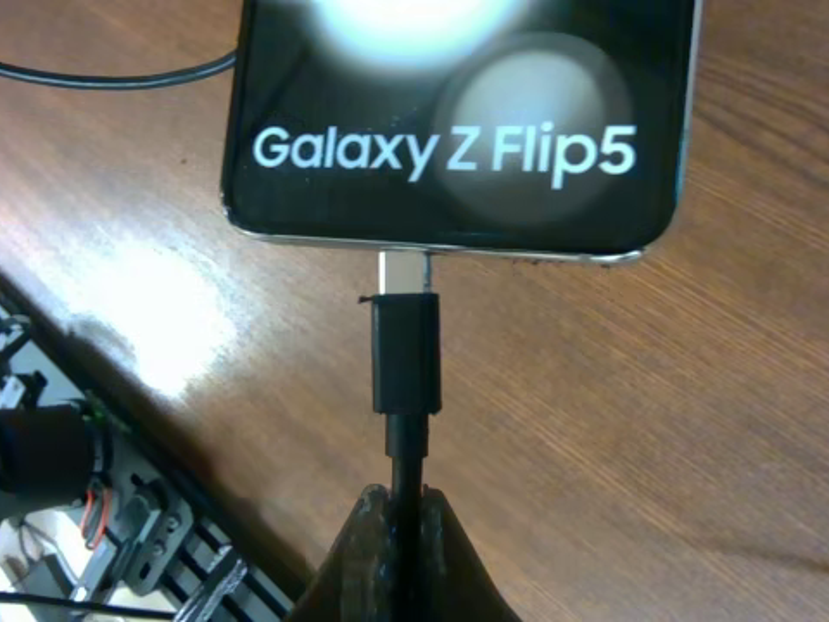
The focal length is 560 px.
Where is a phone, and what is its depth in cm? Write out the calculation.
Location: (453, 123)
Edges: (231, 105), (686, 133)
Apparent size = sqrt((686 - 231)^2 + (133 - 105)^2) = 456 px
True size: about 7.2 cm
Depth = focal length * true size / apparent size = 560 * 7.2 / 456 = 8.8 cm
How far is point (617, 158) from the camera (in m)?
0.079
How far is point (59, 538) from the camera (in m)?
0.383
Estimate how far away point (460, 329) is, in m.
0.312
